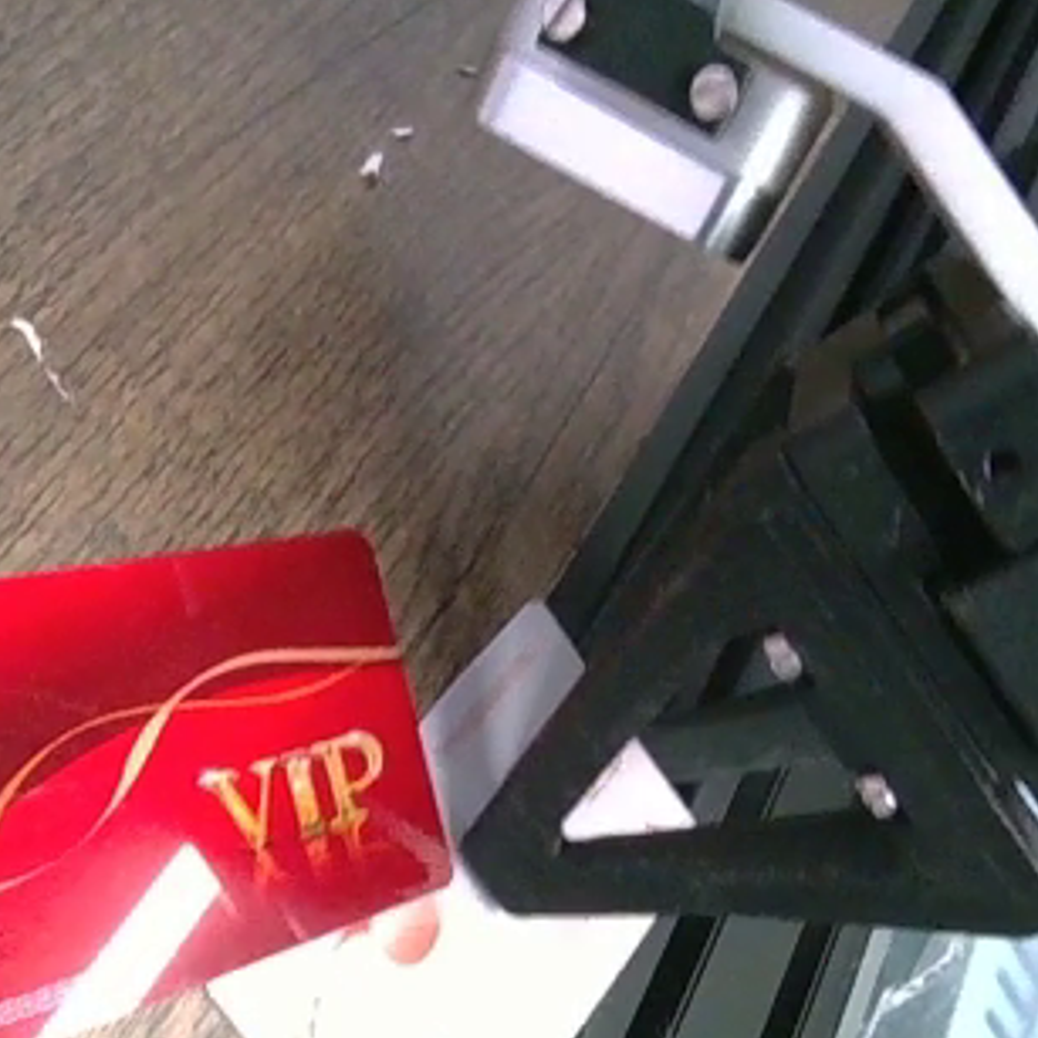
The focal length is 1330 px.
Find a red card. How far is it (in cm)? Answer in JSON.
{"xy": [92, 789], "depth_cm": 16.0}
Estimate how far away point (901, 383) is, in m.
0.155
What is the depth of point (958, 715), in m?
0.150
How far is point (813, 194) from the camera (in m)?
0.296
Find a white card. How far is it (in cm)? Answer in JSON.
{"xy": [424, 1026], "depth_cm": 18.9}
